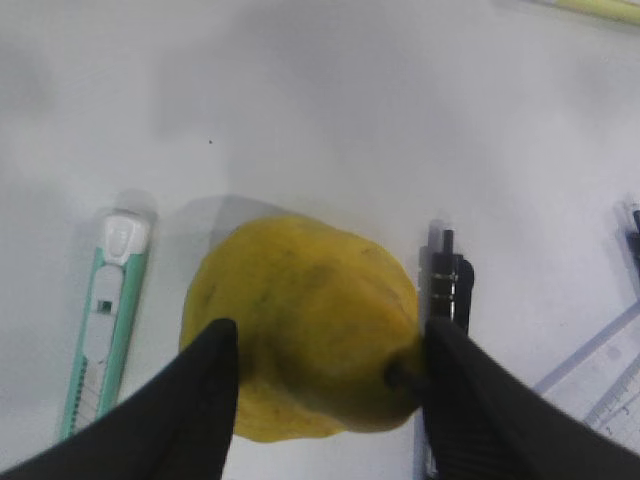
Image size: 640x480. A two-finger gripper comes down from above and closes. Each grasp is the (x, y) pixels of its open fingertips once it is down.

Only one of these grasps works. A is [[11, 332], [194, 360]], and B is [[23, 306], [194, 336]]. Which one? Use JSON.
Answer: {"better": "A", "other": "blocked"}

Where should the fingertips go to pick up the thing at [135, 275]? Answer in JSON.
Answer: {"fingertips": [[53, 312], [164, 334]]}

